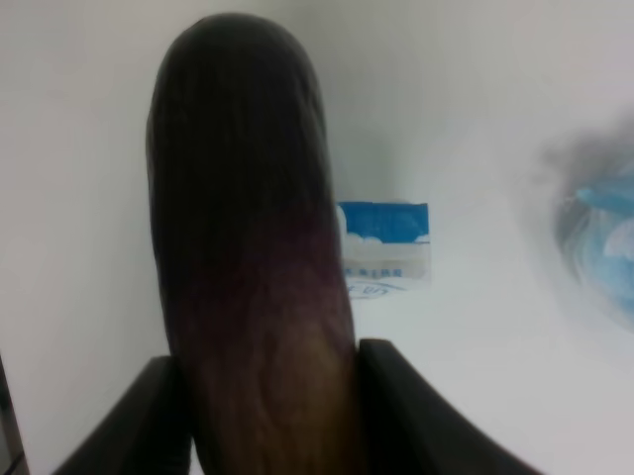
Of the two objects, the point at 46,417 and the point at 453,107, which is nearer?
the point at 46,417

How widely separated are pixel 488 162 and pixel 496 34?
90 mm

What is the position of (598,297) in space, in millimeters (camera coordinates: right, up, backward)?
(183, -31, -406)

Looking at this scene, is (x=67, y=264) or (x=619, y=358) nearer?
(x=67, y=264)

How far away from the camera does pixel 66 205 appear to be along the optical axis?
0.370 metres

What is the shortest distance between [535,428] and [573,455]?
30 mm

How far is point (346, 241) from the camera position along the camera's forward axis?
282mm

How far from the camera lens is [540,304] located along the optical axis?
1.313 feet

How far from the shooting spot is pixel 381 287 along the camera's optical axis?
30.7 centimetres

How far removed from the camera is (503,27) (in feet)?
1.379

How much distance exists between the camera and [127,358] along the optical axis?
14.32 inches

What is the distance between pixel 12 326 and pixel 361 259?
0.712ft

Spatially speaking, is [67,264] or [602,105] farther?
[602,105]

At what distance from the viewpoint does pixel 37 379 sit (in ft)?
1.167

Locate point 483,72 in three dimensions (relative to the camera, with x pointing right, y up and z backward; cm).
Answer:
(10.9, 12.0, -41.5)

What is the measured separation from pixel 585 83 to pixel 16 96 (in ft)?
1.221

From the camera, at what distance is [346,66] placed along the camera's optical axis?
1.325 ft

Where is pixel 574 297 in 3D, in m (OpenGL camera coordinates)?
(0.165, -0.031, -0.404)

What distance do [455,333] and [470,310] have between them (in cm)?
1.8

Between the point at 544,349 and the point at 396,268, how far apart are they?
6.63 inches

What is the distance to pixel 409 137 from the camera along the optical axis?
15.89 inches
